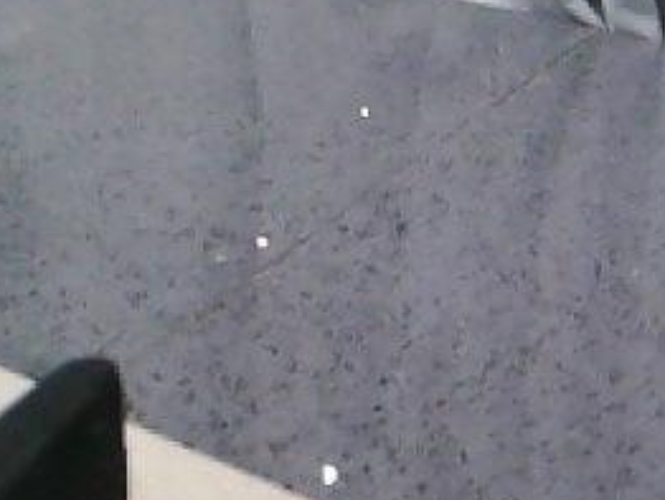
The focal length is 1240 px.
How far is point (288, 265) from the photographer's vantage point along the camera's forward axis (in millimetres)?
348

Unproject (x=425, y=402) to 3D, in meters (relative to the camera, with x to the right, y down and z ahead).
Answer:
(0.021, 0.035, 0.292)

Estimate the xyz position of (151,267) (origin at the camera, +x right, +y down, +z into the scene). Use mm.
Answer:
(-48, 4, 349)

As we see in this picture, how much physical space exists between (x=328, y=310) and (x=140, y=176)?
99mm

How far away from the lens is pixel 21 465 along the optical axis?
0.098 metres

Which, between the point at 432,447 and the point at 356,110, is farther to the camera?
the point at 356,110

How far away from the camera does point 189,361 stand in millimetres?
310

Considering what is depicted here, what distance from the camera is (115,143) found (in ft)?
1.378

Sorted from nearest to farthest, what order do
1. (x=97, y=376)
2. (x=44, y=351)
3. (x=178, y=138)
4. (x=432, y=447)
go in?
(x=97, y=376), (x=432, y=447), (x=44, y=351), (x=178, y=138)

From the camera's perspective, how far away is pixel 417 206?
1.240 feet

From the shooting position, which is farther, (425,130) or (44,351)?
(425,130)

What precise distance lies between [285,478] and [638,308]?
110 millimetres

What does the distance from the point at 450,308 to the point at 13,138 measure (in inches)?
6.80

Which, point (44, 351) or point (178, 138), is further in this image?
point (178, 138)

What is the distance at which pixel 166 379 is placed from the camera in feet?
0.993

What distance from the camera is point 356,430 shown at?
0.284m

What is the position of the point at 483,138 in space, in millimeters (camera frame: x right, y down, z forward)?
(51, -38, 423)

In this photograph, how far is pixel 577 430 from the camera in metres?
0.282

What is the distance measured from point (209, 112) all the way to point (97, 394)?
341 mm

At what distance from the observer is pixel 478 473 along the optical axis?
0.884ft

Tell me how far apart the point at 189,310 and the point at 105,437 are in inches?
8.65

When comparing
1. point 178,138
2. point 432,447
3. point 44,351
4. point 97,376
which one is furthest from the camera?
point 178,138

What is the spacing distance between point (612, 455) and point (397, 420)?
4.9cm
